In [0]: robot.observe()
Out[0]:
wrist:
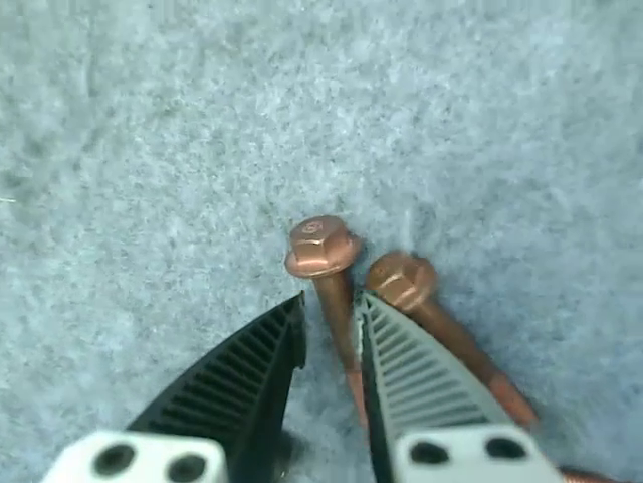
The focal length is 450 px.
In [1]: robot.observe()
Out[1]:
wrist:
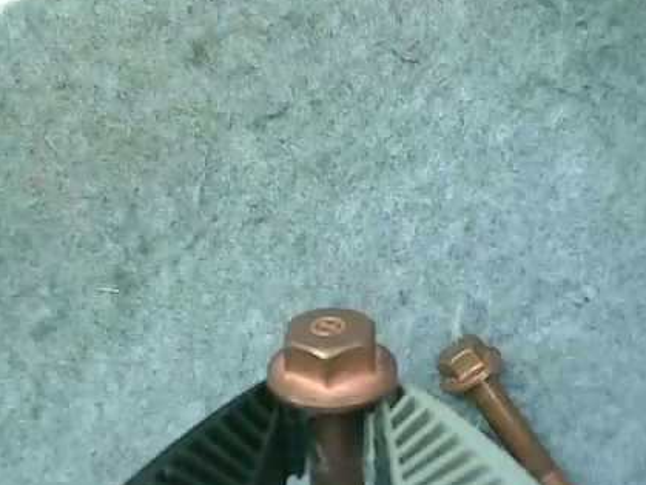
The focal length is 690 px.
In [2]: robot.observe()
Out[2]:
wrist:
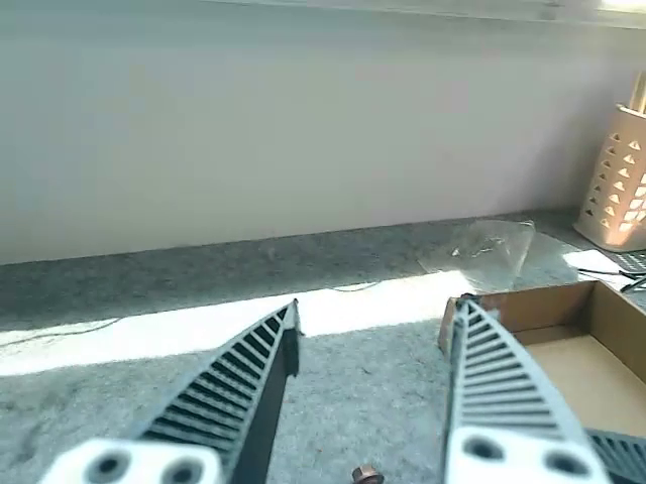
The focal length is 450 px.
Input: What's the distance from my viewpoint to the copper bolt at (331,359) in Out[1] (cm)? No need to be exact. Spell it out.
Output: eleven centimetres
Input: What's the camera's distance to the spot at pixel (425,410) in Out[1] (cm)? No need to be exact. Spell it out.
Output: eleven centimetres
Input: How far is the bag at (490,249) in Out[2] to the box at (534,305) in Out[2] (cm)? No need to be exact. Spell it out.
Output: twelve centimetres
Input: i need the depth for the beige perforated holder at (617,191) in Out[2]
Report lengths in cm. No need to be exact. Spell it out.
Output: fifty-three centimetres
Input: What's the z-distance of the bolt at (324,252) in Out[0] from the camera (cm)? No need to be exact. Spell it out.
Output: eleven centimetres
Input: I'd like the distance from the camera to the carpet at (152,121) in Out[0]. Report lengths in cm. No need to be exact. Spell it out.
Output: twelve centimetres
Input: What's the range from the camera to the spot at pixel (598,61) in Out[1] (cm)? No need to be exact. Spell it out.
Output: twenty centimetres
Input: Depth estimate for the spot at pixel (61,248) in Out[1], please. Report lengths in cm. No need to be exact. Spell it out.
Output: twenty-three centimetres
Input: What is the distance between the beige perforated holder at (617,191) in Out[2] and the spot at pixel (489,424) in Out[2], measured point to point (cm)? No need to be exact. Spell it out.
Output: fifty-six centimetres
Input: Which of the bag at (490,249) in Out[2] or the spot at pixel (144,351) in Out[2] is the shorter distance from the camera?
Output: the spot at pixel (144,351) in Out[2]
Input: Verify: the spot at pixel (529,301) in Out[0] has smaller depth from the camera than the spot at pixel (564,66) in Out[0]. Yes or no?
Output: no
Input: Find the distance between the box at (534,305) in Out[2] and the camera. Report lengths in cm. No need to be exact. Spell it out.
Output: thirty-nine centimetres
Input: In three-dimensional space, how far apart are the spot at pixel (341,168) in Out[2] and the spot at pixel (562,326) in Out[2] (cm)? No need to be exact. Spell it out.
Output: twenty-seven centimetres
